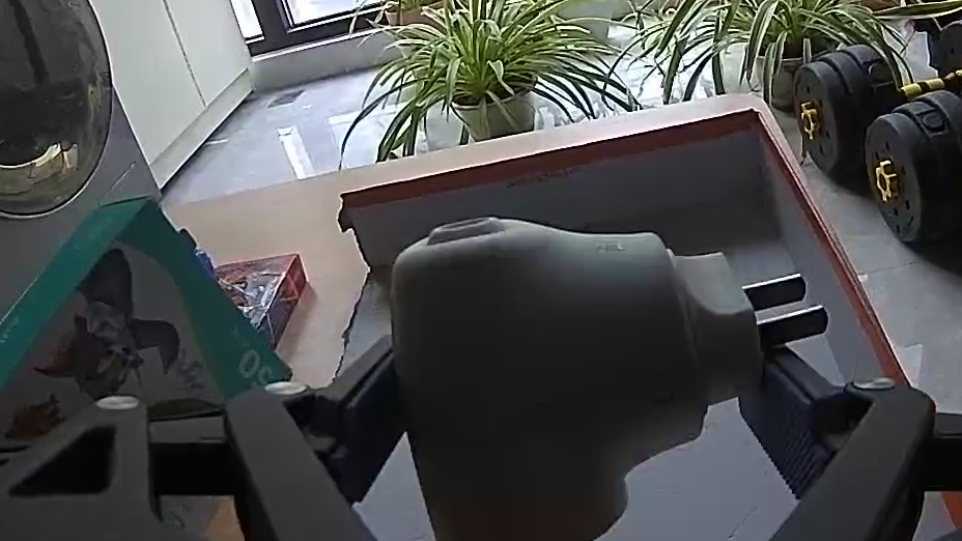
**Question:** Ignore everything else; how wide is the white plug-in diffuser? Tell me briefly.
**Answer:** Probably around 6 cm.

**Question:** Where along the depth axis is the white plug-in diffuser, counting from the camera? Tell me briefly.
**Answer:** Close to 11 cm.

